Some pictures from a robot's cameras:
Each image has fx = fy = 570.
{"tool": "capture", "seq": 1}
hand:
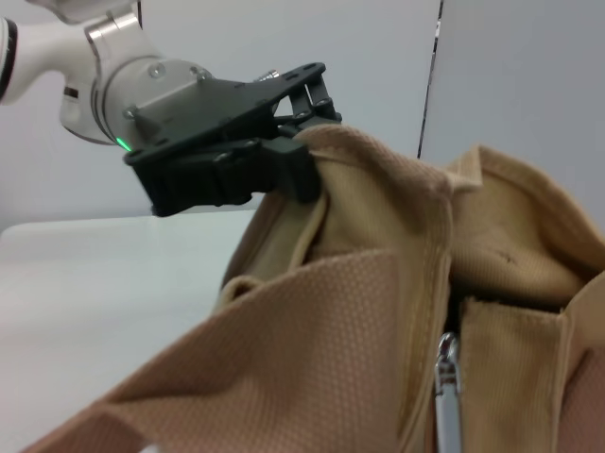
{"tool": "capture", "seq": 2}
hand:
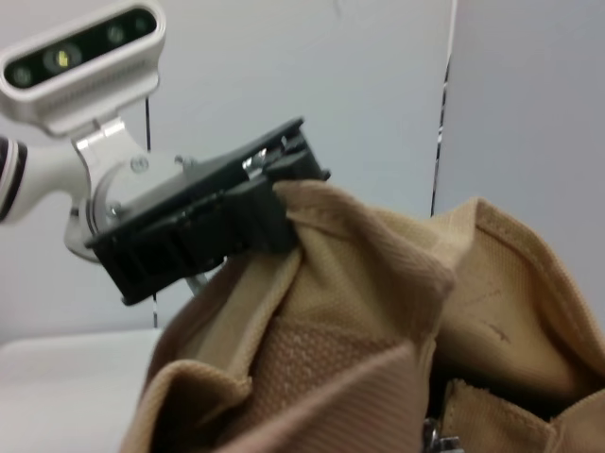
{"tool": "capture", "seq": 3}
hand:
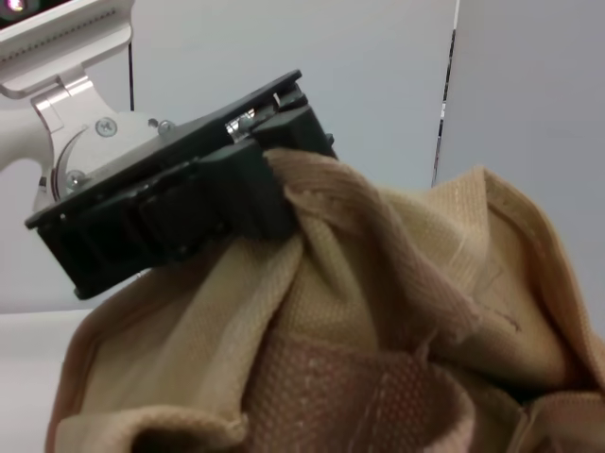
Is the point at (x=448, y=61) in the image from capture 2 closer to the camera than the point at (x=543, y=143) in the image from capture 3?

nope

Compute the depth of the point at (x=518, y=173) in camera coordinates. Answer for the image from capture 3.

66.4 centimeters

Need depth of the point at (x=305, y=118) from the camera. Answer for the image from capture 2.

75.1 centimeters

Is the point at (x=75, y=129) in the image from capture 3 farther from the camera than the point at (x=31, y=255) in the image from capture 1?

nope

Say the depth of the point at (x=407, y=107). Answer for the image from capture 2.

78.0 centimeters

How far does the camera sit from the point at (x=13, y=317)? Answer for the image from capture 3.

69.0 centimeters

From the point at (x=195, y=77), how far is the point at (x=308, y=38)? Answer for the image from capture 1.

48.1 centimeters

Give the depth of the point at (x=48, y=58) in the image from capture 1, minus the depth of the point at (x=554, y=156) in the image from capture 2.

-24.1 centimeters

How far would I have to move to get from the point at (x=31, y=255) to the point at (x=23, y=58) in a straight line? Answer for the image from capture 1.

38.3 centimeters

